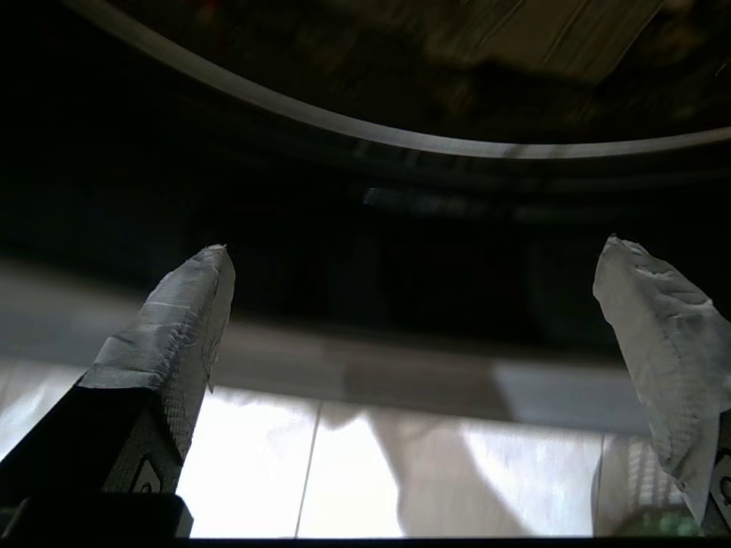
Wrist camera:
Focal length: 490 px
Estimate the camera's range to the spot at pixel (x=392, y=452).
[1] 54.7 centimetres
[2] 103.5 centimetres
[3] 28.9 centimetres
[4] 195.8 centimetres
1

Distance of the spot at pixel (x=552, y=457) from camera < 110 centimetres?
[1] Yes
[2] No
1

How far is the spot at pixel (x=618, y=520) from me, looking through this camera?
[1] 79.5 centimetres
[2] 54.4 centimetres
2

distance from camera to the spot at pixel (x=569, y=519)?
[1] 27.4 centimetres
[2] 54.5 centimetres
2

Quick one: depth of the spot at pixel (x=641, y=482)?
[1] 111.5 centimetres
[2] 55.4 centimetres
2

